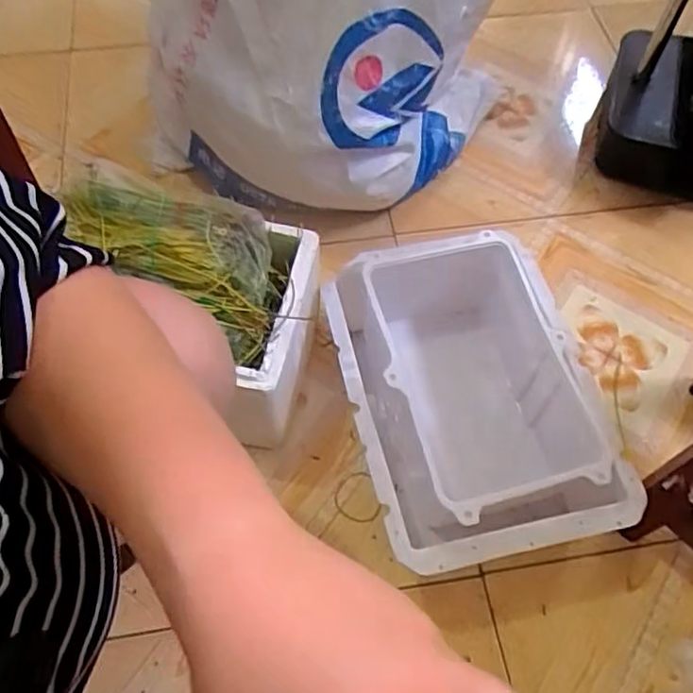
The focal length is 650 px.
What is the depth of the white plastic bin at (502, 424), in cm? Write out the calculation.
Endpoints: (437, 239), (526, 551)
True size ≈ 38.7 cm
Size in pixels = sqrt((526 - 437)^2 + (551 - 239)^2) = 324 px
Distance from the camera = focal length * true size / size in pixels = 650 * 38.7 / 324 = 77.6 cm
